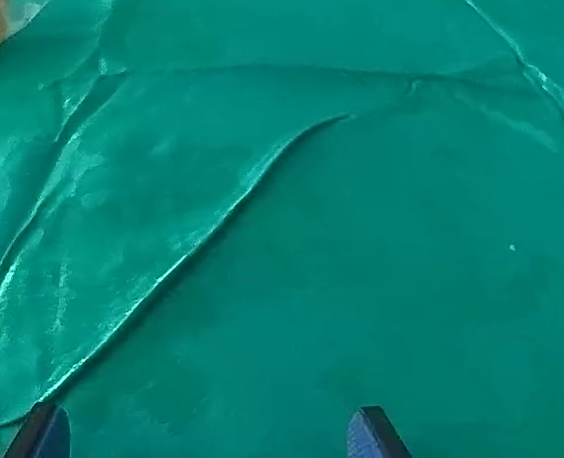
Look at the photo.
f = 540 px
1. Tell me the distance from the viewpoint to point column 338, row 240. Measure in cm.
17.5 cm
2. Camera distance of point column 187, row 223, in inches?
6.9 in
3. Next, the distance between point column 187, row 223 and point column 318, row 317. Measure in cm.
5.5 cm
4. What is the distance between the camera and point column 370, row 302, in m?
0.158 m
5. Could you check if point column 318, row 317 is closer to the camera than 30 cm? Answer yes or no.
yes
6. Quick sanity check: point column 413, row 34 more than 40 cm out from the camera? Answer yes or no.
no
